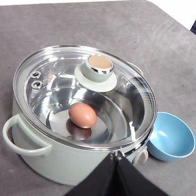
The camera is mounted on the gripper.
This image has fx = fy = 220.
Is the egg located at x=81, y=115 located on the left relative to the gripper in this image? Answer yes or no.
yes
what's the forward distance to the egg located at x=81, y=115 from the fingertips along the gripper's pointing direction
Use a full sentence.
Along the gripper's pointing direction, the egg located at x=81, y=115 lies ahead of the fingertips by 27.2 cm.
